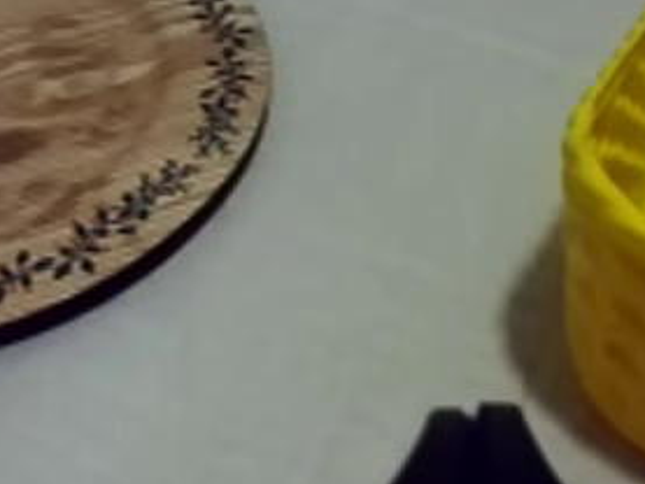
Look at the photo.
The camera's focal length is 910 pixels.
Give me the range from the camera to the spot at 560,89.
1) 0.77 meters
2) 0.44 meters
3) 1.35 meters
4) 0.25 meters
2
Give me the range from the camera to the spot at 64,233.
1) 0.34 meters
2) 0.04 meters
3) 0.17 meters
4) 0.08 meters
1
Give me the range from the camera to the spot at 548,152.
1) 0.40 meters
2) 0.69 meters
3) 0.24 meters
1
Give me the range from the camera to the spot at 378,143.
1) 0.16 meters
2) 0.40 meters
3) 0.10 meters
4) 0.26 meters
2
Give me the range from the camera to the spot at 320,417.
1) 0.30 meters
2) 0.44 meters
1
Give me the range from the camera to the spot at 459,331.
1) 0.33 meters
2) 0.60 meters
1
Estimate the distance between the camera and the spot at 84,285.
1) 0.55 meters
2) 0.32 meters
2
